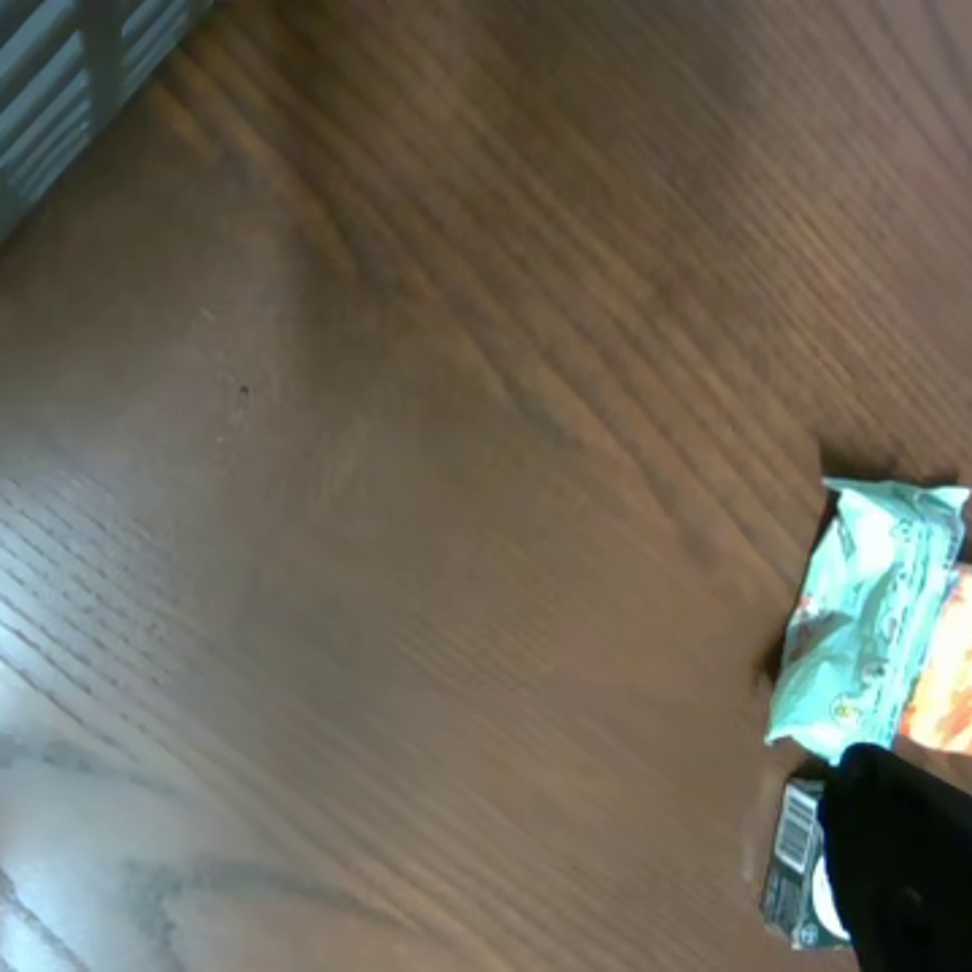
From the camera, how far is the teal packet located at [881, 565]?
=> ~33.0 centimetres
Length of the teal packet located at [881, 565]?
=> ~11.0 centimetres
